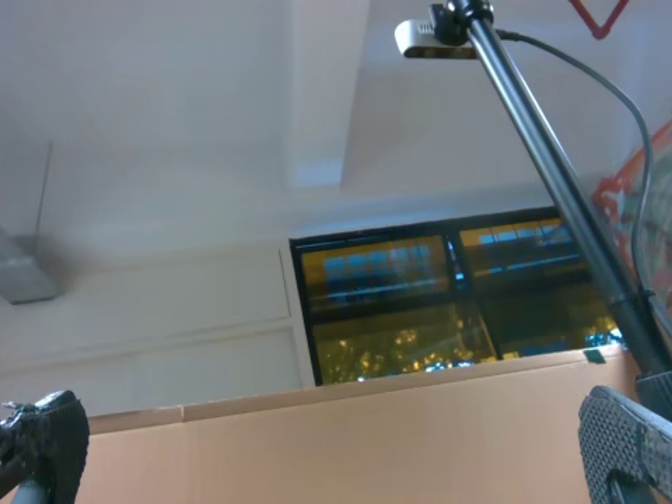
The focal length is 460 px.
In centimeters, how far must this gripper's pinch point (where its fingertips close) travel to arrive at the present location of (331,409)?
90.3

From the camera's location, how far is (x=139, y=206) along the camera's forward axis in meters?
2.765

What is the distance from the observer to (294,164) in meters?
2.528

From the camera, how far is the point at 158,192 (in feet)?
8.926

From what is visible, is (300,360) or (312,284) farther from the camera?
(312,284)

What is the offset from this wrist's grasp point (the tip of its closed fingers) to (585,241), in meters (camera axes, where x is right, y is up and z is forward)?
(0.140, 0.040, 0.157)

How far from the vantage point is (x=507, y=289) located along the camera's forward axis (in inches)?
117.63

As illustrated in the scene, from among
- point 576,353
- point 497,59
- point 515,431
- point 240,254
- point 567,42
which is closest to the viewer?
point 497,59

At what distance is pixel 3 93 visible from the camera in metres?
2.205

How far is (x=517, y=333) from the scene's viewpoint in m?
2.861

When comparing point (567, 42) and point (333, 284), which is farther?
point (333, 284)

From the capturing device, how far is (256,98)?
2375mm

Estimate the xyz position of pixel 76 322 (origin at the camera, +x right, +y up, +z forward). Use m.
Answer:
(-1.591, -0.434, 2.792)

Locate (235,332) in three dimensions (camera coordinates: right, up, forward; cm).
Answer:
(-61.6, -49.7, 281.2)

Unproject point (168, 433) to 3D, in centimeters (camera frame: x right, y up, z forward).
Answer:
(-32.5, -35.3, 88.3)

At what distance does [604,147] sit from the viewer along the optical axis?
2.897 m

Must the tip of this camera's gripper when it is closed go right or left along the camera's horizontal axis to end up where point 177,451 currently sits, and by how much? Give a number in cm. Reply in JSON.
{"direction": "left", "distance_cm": 30.4}

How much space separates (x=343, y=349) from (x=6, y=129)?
7.122 ft

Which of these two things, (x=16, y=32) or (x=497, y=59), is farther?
(x=16, y=32)

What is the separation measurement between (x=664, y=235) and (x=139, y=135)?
3112 millimetres

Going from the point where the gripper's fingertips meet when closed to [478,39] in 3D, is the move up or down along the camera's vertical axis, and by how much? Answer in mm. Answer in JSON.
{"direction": "up", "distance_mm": 193}

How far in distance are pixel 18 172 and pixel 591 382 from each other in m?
2.867

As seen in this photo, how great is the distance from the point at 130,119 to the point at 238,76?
2.044ft

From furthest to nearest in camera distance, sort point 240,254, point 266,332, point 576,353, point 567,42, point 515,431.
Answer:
point 240,254
point 266,332
point 567,42
point 576,353
point 515,431

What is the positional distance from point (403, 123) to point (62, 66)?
1737 mm

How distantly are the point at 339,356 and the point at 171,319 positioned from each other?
1.063m

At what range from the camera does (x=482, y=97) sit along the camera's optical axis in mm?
2519
